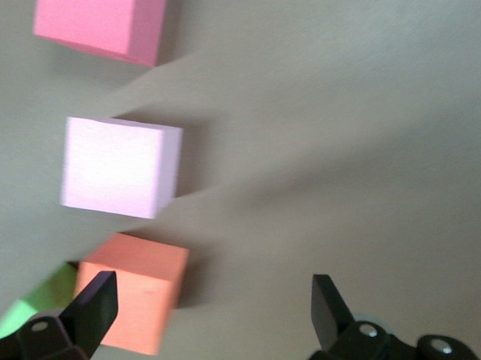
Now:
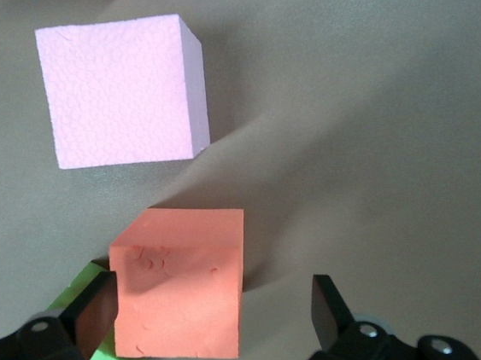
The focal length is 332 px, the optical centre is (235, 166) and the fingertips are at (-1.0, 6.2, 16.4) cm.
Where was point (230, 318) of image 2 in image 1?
[154, 327]
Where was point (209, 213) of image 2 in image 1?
[160, 247]
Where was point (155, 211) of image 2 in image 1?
[121, 236]
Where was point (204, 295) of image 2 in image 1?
[139, 308]
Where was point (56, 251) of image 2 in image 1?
[40, 247]
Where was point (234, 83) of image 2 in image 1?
[200, 160]
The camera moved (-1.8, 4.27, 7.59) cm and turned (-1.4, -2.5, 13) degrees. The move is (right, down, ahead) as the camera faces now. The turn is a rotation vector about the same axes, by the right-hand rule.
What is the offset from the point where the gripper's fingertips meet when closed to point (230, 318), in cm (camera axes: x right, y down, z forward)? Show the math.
Same point in image 1: (154, 327)
Lens distortion: small
With the camera's turn undone = (154, 327) rotated by (1.4, 2.5, -13) degrees = (206, 328)
Shift in x = 206 − 230 = -24 px
Pixels from centre = 206 − 235 = -29 px
Depth = (focal length × move right − pixels from centre × move ahead) / shift = (332 × (-1.8) − (-29) × 7.59) / (-24) = (-597.6 − (-220.11)) / (-24) = -377.49 / (-24) = 15.7 cm
Right of the camera = (x − centre x) × depth / focal length = (230 − 235) × 15.7 / 332 = -0.2 cm
Down from the camera = (y − centre y) × depth / focal length = (318 − 166) × 15.7 / 332 = 7.2 cm
Offset = (right, down, depth) − fingertips = (-0.2, 7.2, 15.7) − (-1.0, 6.2, 16.4) = (0.8, 1.0, -0.7) cm
Between the fingers? maybe
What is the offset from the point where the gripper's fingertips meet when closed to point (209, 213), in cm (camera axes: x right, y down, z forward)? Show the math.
Same point in image 1: (160, 247)
Lens distortion: small
With the camera's turn undone = (160, 247) rotated by (1.4, 2.5, -13) degrees = (194, 251)
Shift in y = 251 − 213 = 38 px
Pixels from centre = 251 − 166 = 85 px
Depth = (focal length × move down − pixels from centre × move ahead) / shift = (332 × 4.27 − 85 × 7.59) / 38 = (1417.64 − 645.15) / 38 = 772.49 / 38 = 20.3 cm
Right of the camera = (x − centre x) × depth / focal length = (209 − 235) × 20.3 / 332 = -1.6 cm
Down from the camera = (y − centre y) × depth / focal length = (213 − 166) × 20.3 / 332 = 2.9 cm
Offset = (right, down, depth) − fingertips = (-1.6, 2.9, 20.3) − (-1.0, 6.2, 16.4) = (-0.6, -3.3, 3.9) cm
Between the fingers? no
